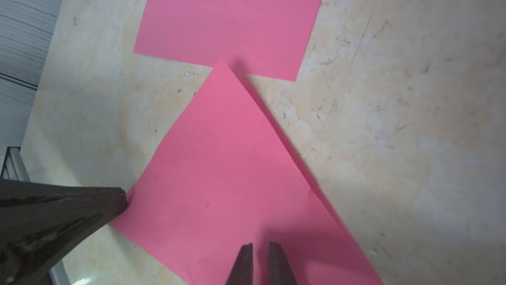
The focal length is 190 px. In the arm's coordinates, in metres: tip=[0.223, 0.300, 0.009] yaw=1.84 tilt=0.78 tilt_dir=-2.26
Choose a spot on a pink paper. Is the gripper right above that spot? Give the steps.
Pink paper: pixel (221, 192)
Going straight down, the gripper lands at: (264, 247)
Gap right in the image ≈ -0.029 m
Gap up in the image ≈ 0.024 m
Image right, in the arm's axes = (cos(yaw), sin(yaw)) = (cos(1.84), sin(1.84)) = (-0.266, 0.964)
Image up, in the arm's axes = (-sin(yaw), cos(yaw)) = (-0.964, -0.266)
Move = gap right × image right + gap up × image up = -0.029 × (-0.266, 0.964) + 0.024 × (-0.964, -0.266) = (-0.015, -0.034) m
Target = tip + move = (0.223, 0.300) + (-0.015, -0.034) = (0.208, 0.266) m
Distance to move = √((-0.015)² + (-0.034)²) = 0.037 m
Lined up (within 0.02 m)? 0.037 ≥ 0.02, so no
